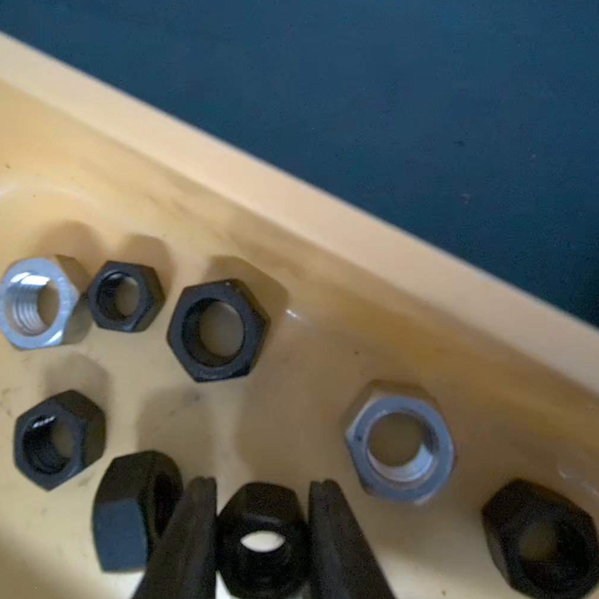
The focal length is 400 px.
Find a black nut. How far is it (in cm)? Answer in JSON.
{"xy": [546, 551], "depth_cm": 9.5}
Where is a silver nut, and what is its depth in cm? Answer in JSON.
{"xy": [406, 482], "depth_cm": 9.6}
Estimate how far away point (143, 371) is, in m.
0.12
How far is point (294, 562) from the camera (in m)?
0.08
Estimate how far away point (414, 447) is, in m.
0.10
